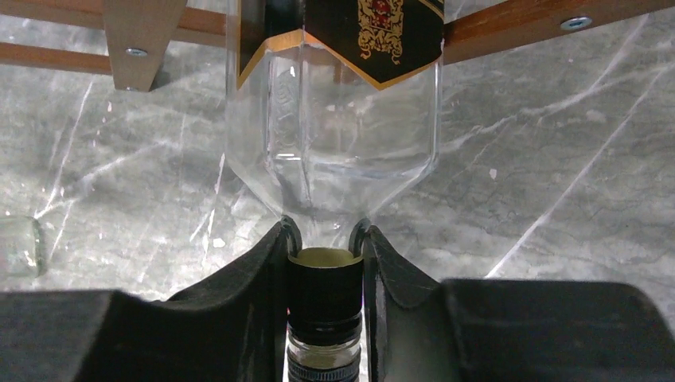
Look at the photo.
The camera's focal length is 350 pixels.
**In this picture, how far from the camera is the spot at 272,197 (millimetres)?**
119 millimetres, roughly.

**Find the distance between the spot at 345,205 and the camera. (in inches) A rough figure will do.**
The depth is 5 inches.

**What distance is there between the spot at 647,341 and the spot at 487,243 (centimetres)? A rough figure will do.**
They're about 17 centimetres apart.

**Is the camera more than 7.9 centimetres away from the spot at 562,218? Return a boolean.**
True

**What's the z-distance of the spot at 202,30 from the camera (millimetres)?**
Close to 142 millimetres.

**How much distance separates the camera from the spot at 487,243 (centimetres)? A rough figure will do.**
Depth: 19 centimetres.

